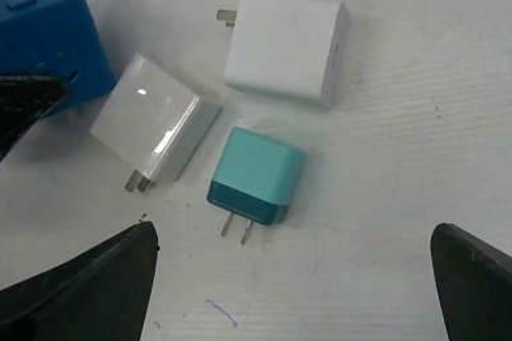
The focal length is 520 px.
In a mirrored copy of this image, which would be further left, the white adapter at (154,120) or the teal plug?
The teal plug
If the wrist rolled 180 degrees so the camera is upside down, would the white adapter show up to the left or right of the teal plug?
Right
